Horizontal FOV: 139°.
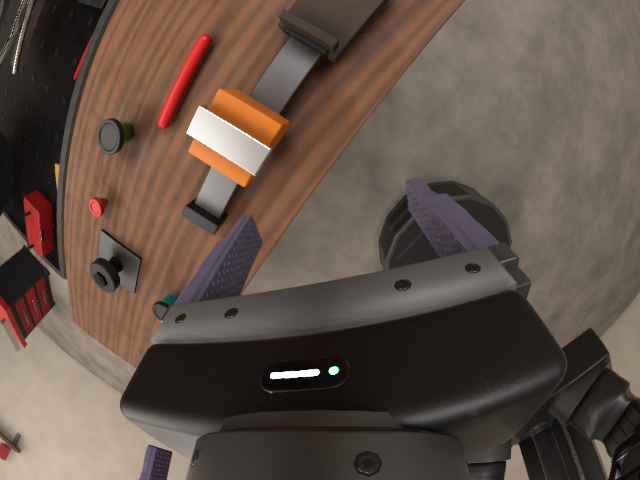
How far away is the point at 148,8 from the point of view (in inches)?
7.68

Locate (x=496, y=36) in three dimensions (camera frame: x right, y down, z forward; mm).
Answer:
(774, -892, 727)

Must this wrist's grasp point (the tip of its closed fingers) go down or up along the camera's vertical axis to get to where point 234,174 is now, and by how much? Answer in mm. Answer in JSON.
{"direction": "up", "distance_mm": 42}

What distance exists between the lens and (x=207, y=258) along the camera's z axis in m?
0.139

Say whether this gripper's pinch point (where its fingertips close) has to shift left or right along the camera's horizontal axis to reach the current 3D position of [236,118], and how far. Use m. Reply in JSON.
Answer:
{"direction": "left", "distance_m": 0.081}

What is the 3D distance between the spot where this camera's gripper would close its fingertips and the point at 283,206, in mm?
152

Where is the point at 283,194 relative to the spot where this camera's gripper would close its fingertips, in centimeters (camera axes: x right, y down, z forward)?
(-5.2, -3.6, 13.4)

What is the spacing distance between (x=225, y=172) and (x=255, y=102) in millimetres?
77

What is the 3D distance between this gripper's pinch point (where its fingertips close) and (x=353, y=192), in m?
0.980

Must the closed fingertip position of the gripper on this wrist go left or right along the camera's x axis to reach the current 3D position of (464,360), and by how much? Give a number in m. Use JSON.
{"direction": "right", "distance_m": 0.020}

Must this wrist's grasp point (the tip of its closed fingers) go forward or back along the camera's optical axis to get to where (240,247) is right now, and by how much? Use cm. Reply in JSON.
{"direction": "back", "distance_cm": 2.7}

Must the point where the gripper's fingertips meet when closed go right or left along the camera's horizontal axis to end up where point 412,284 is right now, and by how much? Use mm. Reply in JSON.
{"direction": "right", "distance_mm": 17}

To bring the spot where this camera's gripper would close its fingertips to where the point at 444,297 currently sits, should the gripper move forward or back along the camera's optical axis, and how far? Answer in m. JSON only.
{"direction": "back", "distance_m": 0.126}

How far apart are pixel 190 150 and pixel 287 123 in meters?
0.098

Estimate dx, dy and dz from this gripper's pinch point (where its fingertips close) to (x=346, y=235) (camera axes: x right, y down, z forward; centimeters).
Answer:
(11.7, -0.1, 105.5)

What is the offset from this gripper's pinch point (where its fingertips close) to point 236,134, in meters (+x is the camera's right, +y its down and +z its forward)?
(-0.078, -0.070, 0.021)

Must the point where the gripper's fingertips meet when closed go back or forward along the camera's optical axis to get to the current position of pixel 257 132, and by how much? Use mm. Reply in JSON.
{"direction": "forward", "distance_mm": 31}

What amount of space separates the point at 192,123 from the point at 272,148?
7.8 centimetres

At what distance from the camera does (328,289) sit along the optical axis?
0.243 ft

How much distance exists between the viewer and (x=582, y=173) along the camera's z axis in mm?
958
